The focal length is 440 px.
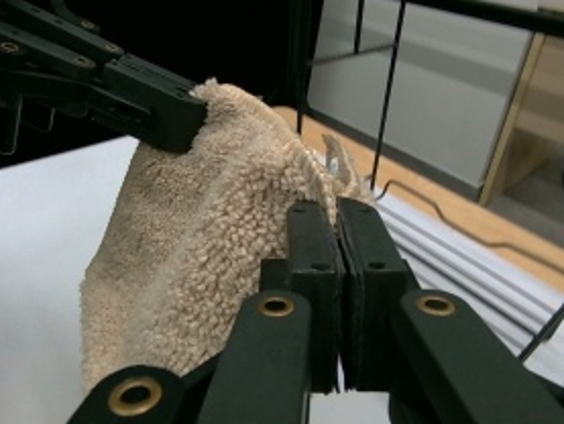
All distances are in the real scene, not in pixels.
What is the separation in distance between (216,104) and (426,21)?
1527 millimetres

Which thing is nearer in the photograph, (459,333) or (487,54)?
(459,333)

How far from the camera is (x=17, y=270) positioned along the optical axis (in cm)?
40.6

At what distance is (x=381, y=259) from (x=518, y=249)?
1.536ft

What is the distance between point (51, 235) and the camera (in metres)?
0.447

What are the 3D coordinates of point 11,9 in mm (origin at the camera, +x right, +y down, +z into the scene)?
(-106, -79, 172)

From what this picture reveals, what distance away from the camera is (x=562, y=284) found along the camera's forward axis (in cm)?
43.7

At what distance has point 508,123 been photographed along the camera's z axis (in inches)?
55.55

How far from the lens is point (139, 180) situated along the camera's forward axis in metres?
0.186

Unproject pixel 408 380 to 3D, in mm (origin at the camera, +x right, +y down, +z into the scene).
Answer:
(20, 27, 71)

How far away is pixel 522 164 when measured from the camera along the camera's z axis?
166.8 cm

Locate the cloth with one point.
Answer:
[194, 237]

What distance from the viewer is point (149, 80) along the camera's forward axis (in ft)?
0.544

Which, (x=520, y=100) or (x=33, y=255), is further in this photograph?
(x=520, y=100)

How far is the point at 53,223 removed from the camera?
1.519 ft

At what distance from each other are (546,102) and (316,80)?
951mm

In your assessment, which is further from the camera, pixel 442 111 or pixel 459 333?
pixel 442 111

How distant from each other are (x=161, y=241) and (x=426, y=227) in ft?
1.199
